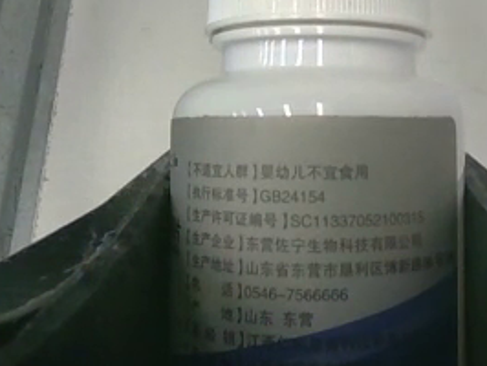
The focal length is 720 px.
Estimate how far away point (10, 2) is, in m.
0.411
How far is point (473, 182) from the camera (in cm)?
12.6
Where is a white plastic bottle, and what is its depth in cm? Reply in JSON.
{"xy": [317, 189], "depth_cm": 9.9}
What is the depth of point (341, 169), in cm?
10.0
